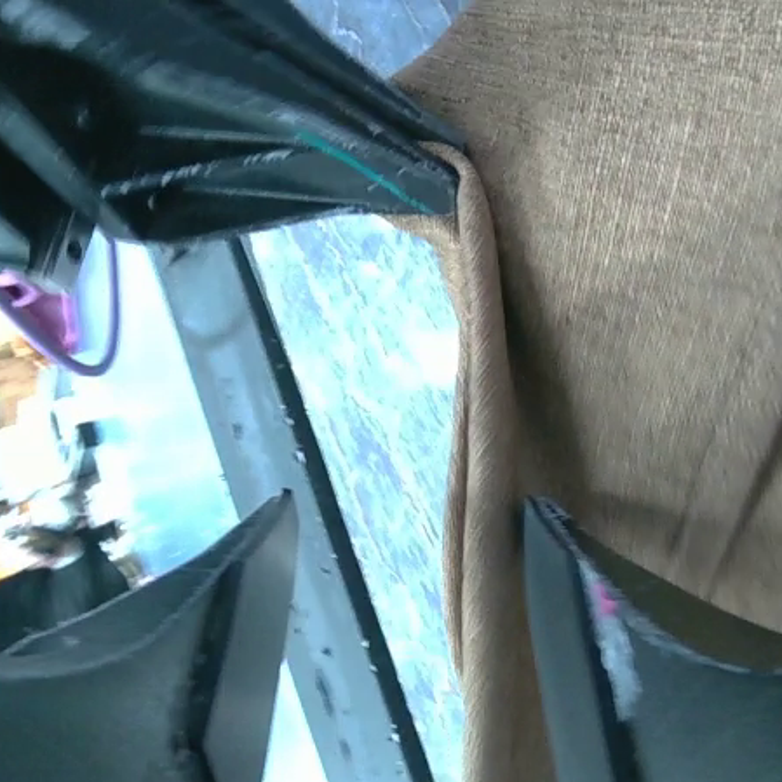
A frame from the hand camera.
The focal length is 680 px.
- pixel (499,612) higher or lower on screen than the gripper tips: lower
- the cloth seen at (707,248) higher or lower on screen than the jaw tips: higher
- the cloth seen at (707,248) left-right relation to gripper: right
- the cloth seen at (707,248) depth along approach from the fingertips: 2.4 cm
